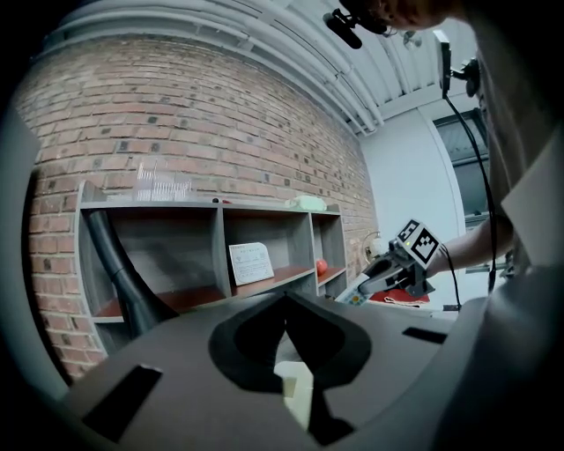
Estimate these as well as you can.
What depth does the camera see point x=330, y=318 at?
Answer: 5.8 cm
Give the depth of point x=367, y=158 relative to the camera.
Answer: 172.9 cm
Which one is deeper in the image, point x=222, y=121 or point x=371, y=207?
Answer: point x=371, y=207
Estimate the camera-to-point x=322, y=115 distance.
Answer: 105.0 cm
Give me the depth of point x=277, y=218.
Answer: 52.5 cm
